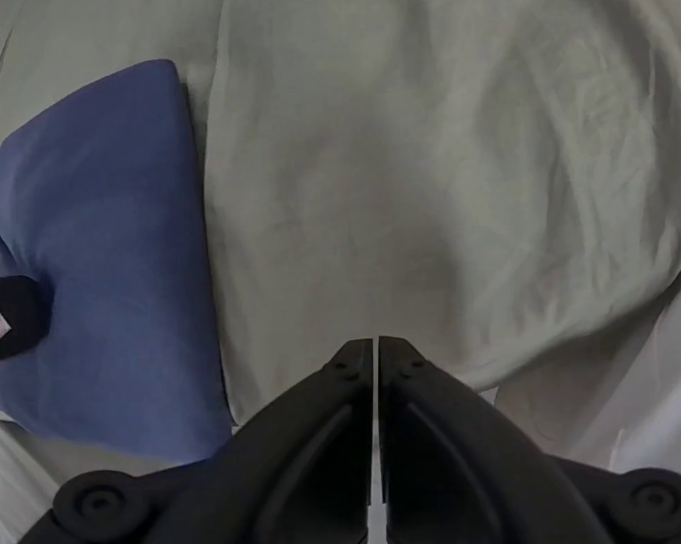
At what distance from the camera does the spot at column 505, row 33 appear, in cm?
Answer:
12.3 centimetres
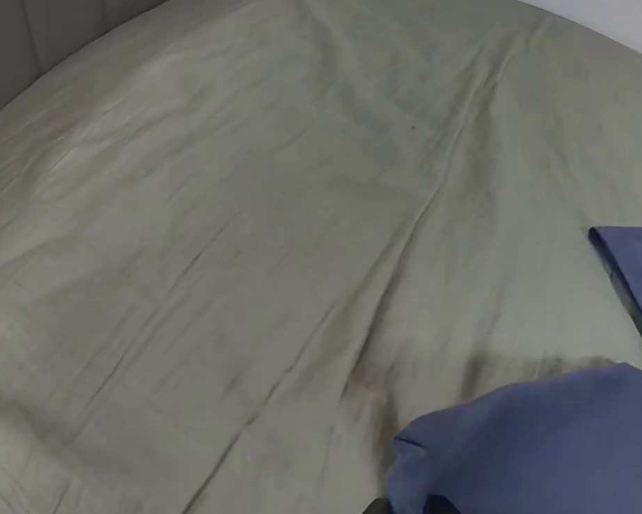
At what distance from the camera does the spot at column 237, row 81 appear, in cm?
Answer:
35.5 centimetres
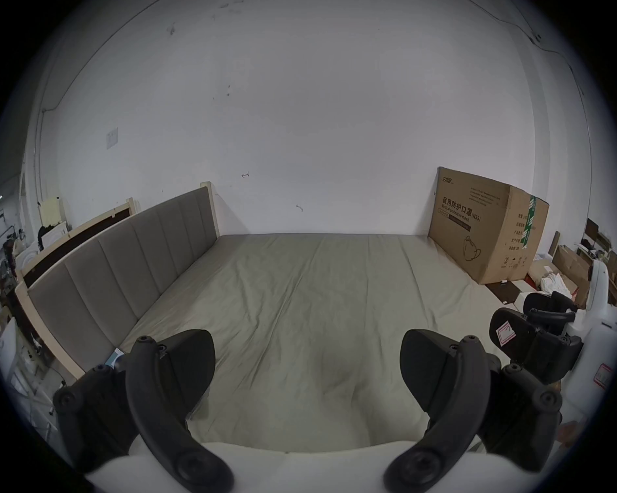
At what distance from the camera does the spot at column 313, row 182 appear, in cm?
Answer:
106.4 centimetres
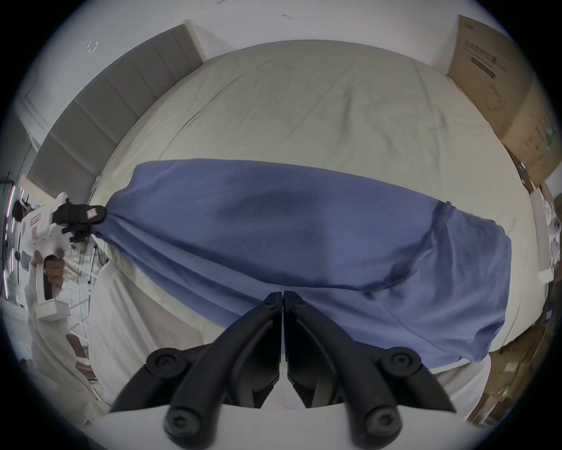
At what distance from the camera does the spot at column 338, row 191 appear, in cm?
Answer:
17.0 centimetres
